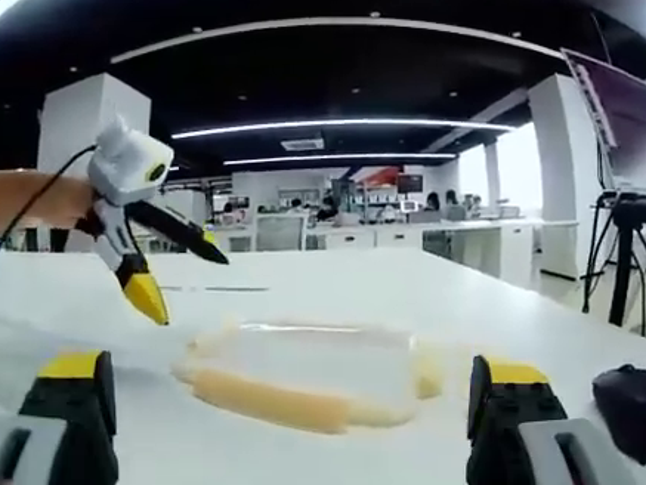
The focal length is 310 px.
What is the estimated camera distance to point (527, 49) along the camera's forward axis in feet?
8.406

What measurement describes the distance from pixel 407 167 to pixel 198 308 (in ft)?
17.782

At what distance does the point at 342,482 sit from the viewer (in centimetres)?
12.3

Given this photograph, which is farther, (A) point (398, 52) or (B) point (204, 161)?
(B) point (204, 161)

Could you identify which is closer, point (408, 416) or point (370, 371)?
point (408, 416)

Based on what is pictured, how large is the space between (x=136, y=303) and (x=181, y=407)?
0.099 m

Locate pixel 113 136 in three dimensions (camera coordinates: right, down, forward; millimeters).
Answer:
(-191, -96, 227)

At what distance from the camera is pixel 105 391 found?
2.95 inches

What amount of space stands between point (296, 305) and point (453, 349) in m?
0.250

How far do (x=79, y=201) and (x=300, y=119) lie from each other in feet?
16.344

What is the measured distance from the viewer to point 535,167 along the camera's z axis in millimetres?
4209

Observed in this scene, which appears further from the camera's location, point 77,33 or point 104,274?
point 77,33

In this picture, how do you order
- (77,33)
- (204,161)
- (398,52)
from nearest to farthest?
1. (77,33)
2. (398,52)
3. (204,161)

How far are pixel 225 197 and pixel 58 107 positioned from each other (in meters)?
3.129

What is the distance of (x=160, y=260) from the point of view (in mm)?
952

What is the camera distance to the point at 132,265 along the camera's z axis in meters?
0.230

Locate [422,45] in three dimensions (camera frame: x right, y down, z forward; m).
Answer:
(1.146, -2.114, 2.794)

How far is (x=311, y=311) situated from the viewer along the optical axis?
0.427 meters

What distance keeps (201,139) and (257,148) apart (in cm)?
104.8

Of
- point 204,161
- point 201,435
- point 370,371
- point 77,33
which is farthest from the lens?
point 204,161

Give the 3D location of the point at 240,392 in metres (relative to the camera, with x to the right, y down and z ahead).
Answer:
(-0.057, 0.109, 0.201)

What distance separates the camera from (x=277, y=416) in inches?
7.20

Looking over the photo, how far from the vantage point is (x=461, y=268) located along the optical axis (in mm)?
674
